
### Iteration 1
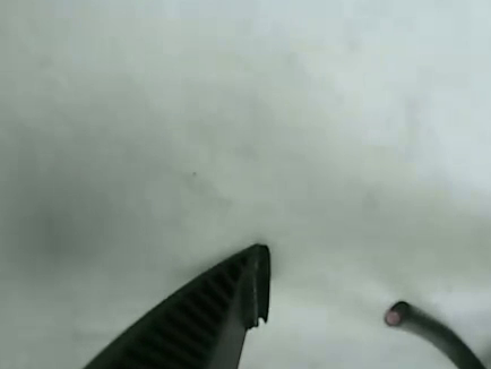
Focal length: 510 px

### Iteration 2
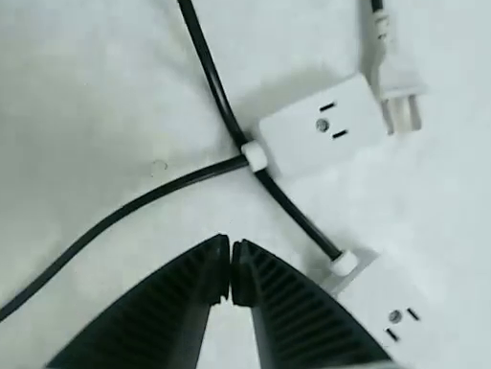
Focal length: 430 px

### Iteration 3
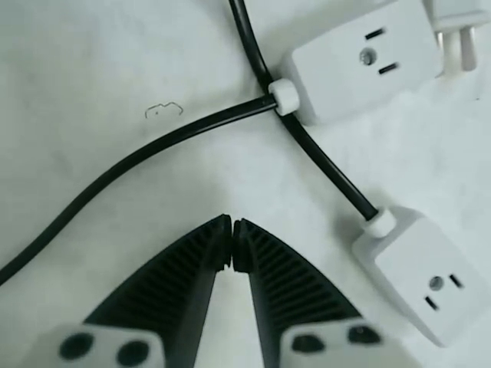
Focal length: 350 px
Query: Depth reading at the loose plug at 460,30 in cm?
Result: 13.4 cm
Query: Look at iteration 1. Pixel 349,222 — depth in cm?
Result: 11.7 cm
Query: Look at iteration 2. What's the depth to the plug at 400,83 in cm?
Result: 18.7 cm
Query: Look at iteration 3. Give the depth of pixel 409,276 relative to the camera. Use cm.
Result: 12.6 cm
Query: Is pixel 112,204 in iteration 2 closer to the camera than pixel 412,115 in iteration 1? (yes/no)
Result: No
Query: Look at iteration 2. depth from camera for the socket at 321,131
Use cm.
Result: 17.9 cm
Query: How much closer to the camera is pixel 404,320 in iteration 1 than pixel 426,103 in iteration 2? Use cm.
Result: 8.1 cm
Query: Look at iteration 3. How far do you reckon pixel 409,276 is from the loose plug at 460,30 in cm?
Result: 9.5 cm
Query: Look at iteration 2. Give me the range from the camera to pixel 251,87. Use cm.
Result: 19.4 cm
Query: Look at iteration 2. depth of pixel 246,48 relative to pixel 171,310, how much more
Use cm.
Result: 9.6 cm
